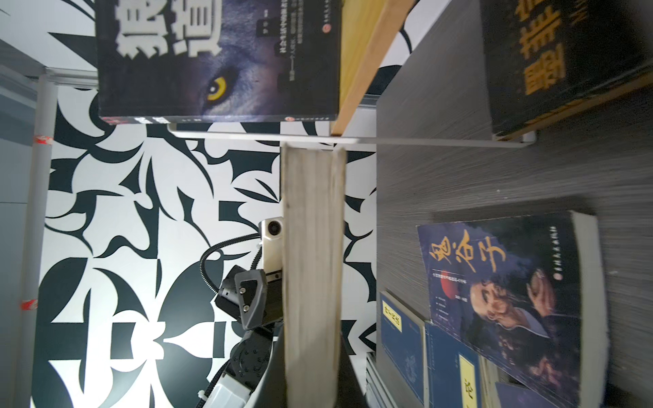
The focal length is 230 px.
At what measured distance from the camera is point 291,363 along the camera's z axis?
0.07m

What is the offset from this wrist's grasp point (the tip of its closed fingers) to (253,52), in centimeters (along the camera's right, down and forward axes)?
(-4.7, -16.8, 9.2)

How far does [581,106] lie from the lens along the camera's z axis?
0.548 ft

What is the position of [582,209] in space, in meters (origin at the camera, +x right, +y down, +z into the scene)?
(0.227, 0.003, 0.192)

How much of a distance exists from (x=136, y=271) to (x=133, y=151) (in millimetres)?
326

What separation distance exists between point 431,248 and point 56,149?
98.1 cm

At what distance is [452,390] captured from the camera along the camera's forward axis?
319 mm

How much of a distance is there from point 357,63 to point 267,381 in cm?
14.5

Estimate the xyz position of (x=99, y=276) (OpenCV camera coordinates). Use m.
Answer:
(-0.596, 0.184, 0.642)

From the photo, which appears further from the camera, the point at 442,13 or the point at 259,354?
the point at 442,13

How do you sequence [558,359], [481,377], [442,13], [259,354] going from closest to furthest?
[558,359] → [481,377] → [259,354] → [442,13]

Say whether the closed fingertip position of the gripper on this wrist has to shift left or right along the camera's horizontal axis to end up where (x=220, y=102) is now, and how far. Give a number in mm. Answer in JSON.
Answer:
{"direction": "left", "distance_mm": 75}

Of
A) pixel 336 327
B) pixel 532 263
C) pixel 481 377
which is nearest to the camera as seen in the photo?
pixel 336 327

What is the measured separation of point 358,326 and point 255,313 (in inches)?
21.06

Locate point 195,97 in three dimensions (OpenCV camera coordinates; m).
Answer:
(-0.098, -0.086, 0.193)

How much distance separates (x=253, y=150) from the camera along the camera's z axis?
0.70 metres

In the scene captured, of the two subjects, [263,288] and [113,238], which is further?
[113,238]

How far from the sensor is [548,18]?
0.565 feet

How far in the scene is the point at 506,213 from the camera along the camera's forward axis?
0.26 meters

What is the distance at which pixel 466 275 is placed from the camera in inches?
11.64

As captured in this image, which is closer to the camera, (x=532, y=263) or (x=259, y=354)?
(x=532, y=263)

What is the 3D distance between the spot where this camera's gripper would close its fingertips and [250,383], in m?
0.34

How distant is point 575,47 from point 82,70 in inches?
38.61

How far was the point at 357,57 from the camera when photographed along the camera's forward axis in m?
0.13

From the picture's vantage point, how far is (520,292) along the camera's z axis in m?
0.22

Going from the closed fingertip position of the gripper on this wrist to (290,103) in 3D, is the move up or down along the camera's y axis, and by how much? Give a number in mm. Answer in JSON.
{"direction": "up", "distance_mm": 128}

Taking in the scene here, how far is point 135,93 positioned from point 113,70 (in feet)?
0.09
